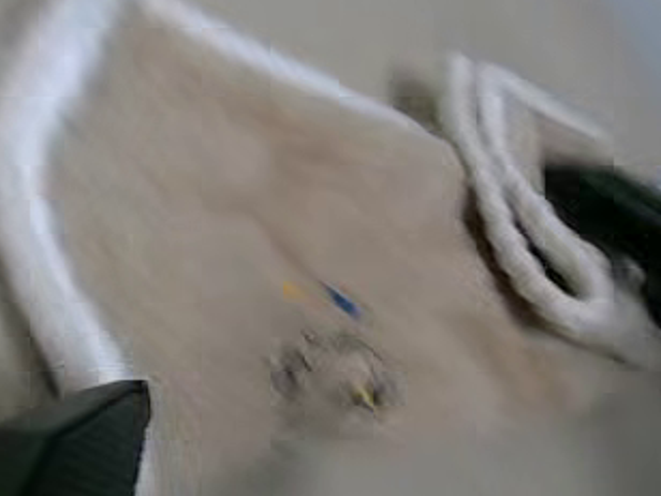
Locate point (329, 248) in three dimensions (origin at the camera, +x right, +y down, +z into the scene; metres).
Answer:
(0.000, 0.000, 0.216)

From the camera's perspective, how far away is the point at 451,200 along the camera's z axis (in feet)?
0.880

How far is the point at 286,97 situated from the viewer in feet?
0.727

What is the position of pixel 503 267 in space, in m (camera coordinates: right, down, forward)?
(0.057, 0.007, 0.278)

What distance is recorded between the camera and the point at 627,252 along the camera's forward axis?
335 millimetres

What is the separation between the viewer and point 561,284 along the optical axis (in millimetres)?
294

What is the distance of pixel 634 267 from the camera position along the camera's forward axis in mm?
338

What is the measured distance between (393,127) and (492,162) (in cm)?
5.0

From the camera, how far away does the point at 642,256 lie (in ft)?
1.101

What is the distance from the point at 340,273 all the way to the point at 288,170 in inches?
1.15

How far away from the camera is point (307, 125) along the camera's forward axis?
22.5cm

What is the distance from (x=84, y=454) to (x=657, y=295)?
30.5 cm

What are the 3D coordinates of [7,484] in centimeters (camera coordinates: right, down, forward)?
(-2.7, 1.9, 6.8)

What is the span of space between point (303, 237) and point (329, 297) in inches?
0.67

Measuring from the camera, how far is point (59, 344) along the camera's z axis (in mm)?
134

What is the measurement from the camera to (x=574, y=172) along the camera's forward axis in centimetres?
33.8
